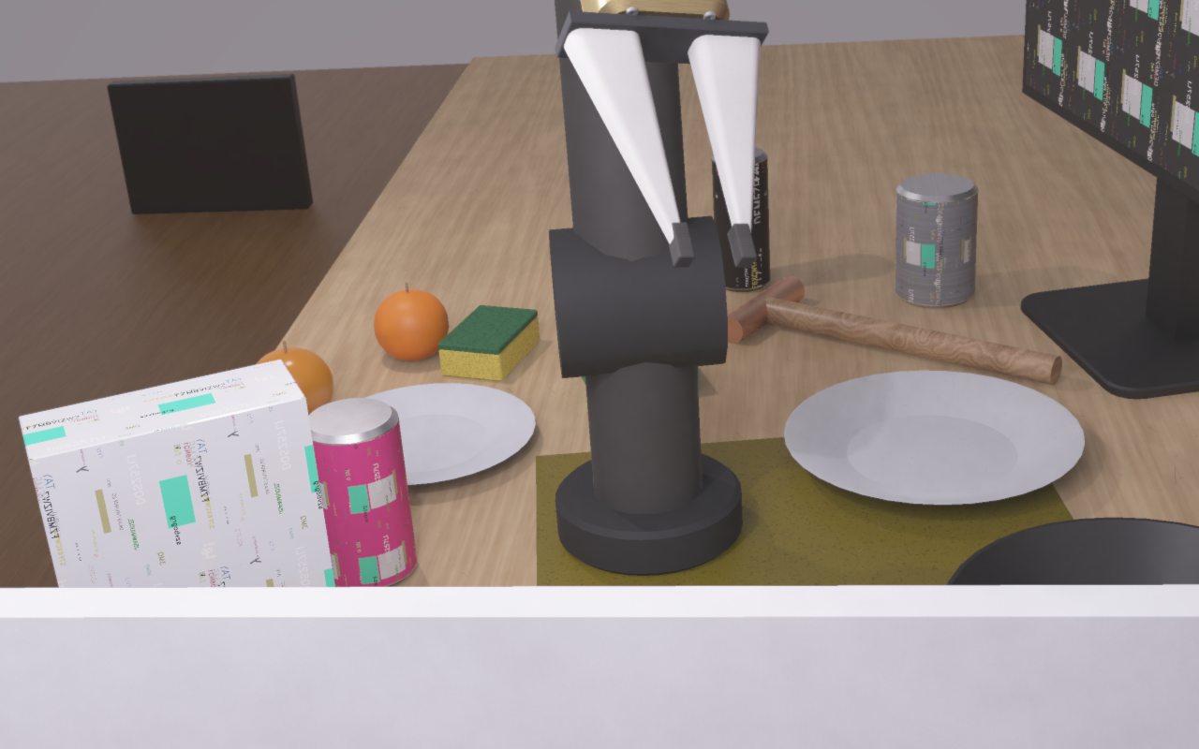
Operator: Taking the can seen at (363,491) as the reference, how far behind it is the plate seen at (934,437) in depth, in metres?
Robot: Just about 0.18 metres.
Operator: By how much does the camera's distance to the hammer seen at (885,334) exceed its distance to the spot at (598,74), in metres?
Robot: Approximately 0.78 metres.
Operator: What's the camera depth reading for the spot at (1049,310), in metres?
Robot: That's 1.47 metres.
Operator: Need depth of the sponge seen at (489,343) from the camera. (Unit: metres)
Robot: About 1.43 metres.
